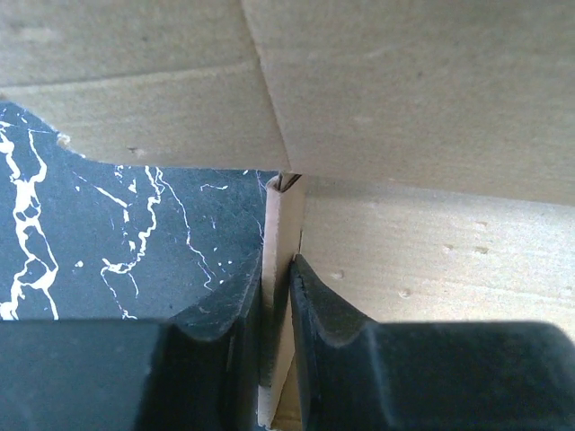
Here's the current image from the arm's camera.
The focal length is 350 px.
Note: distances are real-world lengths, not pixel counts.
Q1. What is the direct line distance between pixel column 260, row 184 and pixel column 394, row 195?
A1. 5.9 cm

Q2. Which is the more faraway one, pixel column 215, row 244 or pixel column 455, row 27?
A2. pixel column 215, row 244

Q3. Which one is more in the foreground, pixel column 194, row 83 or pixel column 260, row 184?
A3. pixel column 194, row 83

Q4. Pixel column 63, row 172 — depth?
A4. 17.3 cm

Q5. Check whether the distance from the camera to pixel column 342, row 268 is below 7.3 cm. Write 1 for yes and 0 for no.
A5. 0

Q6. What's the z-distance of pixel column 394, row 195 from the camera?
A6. 15.0 cm

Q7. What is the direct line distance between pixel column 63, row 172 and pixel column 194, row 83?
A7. 14.0 cm

